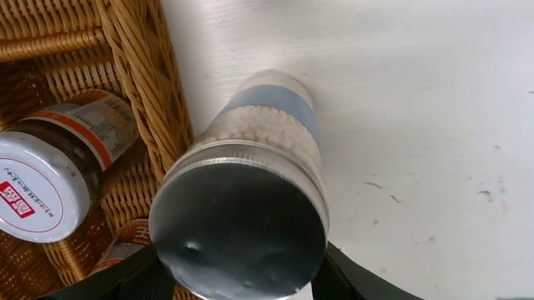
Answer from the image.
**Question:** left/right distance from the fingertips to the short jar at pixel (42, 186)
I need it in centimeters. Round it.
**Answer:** Left: 10cm

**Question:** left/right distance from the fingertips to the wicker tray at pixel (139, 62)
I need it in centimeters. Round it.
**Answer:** Left: 5cm

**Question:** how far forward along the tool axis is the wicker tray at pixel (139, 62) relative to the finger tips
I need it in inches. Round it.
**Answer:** Roughly 3in

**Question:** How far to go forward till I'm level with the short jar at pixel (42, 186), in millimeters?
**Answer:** Roughly 30mm

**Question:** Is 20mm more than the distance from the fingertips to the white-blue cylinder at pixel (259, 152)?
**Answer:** No

